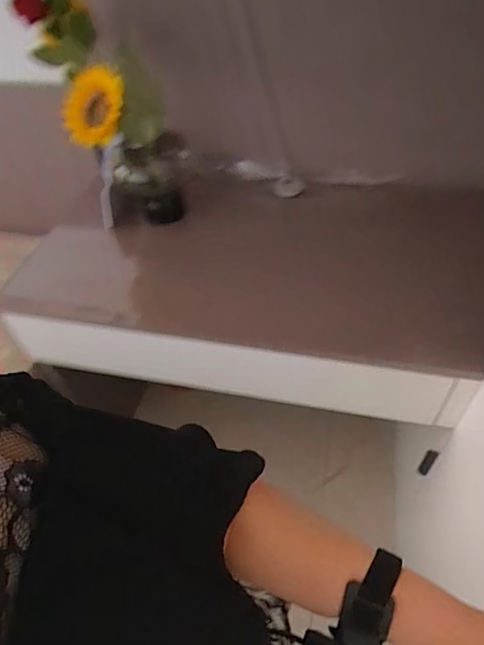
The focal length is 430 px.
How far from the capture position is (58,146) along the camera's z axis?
1408 mm

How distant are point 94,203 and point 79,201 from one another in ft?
0.192

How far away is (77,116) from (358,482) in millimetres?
1301

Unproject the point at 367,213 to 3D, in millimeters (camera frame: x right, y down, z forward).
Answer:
(326, -283, 1129)

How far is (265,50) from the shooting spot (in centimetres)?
93.4

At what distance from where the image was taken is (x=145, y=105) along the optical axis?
3.329 ft

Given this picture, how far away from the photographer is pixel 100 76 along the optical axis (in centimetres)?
81.8

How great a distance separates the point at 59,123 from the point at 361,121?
2.943ft

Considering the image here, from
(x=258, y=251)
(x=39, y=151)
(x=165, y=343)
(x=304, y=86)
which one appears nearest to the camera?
(x=165, y=343)

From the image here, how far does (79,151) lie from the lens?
4.579 ft

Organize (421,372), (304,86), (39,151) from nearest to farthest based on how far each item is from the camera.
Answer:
(421,372), (304,86), (39,151)

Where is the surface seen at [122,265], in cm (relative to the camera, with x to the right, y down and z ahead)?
(-34.6, -16.7, 126.0)

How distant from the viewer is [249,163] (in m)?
1.141

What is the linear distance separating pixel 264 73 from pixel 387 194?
416mm

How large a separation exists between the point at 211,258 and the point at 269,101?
45.4 cm

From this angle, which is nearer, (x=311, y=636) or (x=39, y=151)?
(x=311, y=636)

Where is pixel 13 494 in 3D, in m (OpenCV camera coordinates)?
(-0.112, 0.085, 0.214)

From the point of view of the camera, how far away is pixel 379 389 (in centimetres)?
81.0

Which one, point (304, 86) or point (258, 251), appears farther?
point (258, 251)

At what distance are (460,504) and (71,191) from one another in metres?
1.503

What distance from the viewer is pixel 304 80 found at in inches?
40.10

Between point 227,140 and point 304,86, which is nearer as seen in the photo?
point 304,86

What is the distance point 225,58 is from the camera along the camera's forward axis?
3.182 feet
